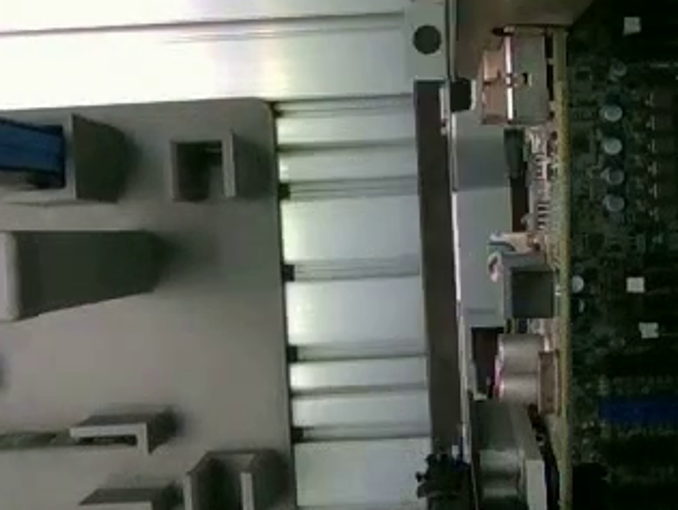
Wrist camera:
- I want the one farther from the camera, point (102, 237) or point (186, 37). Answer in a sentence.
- I think point (186, 37).
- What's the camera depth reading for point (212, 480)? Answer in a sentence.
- I'd say 41.3 cm.
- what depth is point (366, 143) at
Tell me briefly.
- Somewhere near 41.8 cm.
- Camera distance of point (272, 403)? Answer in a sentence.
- Point (272, 403) sits about 42.6 cm away.
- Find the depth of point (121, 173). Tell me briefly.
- About 43.0 cm.
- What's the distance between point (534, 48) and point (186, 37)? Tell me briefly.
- About 32.4 cm apart.
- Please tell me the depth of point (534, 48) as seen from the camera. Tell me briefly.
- About 13.2 cm from the camera.
